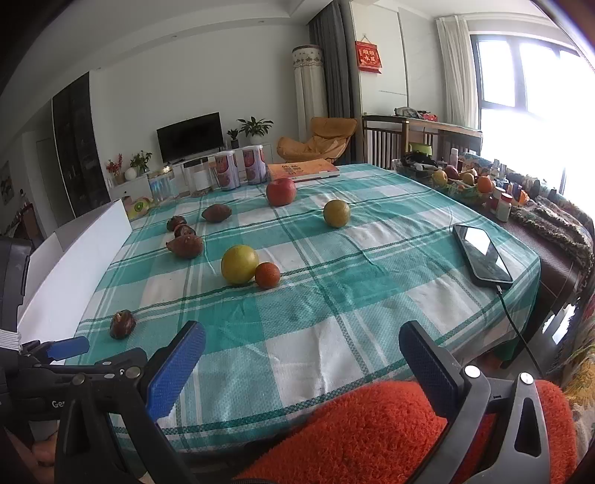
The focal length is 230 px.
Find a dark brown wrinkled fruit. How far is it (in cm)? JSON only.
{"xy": [122, 325], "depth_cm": 21.4}
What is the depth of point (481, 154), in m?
2.027
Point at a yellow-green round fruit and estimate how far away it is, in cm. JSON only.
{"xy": [240, 259], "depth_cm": 28.0}
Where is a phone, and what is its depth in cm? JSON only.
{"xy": [486, 264], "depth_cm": 25.9}
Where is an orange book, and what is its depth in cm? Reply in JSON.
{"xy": [317, 168], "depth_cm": 68.8}
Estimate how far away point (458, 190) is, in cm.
61.7
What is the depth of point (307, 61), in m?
2.074
